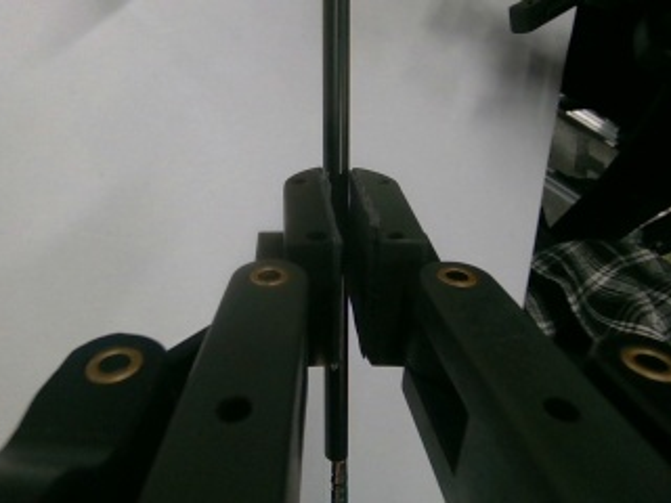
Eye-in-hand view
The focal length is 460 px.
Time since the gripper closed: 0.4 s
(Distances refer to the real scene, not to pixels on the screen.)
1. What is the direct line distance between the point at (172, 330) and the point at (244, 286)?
That's roughly 0.122 metres.
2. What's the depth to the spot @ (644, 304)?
Close to 0.326 metres.
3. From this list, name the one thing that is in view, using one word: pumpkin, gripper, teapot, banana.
Gripper
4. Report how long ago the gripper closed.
The gripper closed 0.4 seconds ago.
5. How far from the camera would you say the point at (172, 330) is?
About 0.184 metres.
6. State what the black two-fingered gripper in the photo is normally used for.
It is normally used for grasping and holding objects.
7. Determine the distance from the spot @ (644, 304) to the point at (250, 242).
About 0.281 metres, straight-line.
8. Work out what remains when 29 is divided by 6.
The remainder is 5.
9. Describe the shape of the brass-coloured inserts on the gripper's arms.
They are round rings with a hole in the middle.
